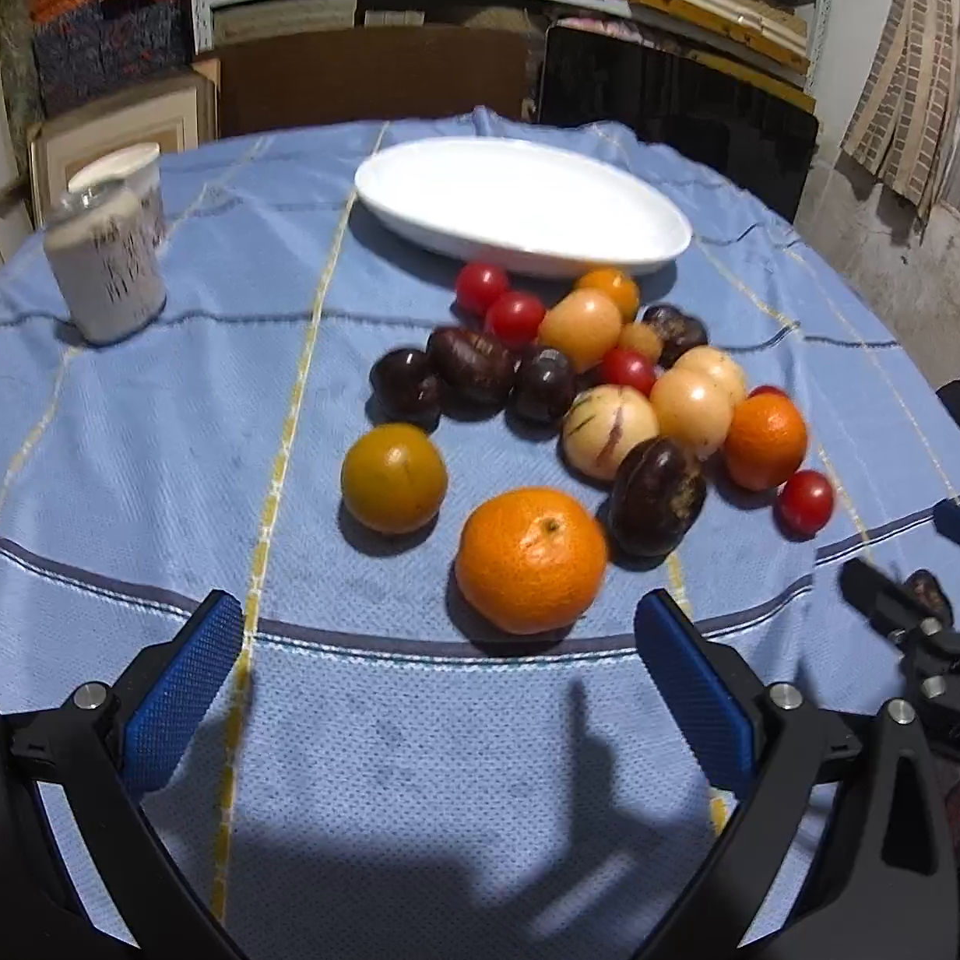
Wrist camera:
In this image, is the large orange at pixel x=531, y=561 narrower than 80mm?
yes

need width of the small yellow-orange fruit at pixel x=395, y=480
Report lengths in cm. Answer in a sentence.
The breadth of the small yellow-orange fruit at pixel x=395, y=480 is about 3.6cm.

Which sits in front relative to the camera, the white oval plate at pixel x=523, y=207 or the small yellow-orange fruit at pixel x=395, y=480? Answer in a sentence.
Looking at the white oval plate at pixel x=523, y=207 and the small yellow-orange fruit at pixel x=395, y=480, the camera sits closer to the small yellow-orange fruit.

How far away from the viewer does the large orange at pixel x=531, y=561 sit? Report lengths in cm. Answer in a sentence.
The range from the camera to the large orange at pixel x=531, y=561 is 13.0cm.

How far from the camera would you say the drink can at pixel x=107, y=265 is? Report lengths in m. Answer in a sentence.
The drink can at pixel x=107, y=265 has a depth from the camera of 0.200m.

